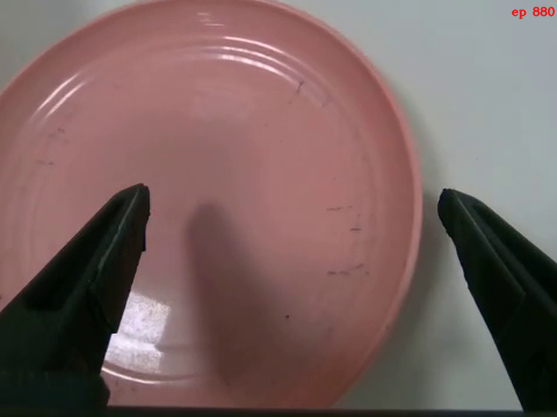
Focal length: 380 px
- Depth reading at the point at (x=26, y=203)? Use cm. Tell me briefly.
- About 16.2 cm.
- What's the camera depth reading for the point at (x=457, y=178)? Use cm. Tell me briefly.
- The point at (x=457, y=178) sits about 15.1 cm away.
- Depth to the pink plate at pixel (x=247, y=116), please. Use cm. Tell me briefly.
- Maybe 16.6 cm.
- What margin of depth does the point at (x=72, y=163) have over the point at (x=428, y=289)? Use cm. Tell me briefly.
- 2.9 cm more distance.
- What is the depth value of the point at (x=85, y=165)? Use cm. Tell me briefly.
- Somewhere near 16.7 cm.
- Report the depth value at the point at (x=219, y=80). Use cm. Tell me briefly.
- I'd estimate 17.3 cm.
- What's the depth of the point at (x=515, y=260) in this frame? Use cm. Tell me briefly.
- Maybe 8.9 cm.
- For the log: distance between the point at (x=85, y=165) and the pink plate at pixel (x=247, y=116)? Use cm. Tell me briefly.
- Approximately 7.5 cm.
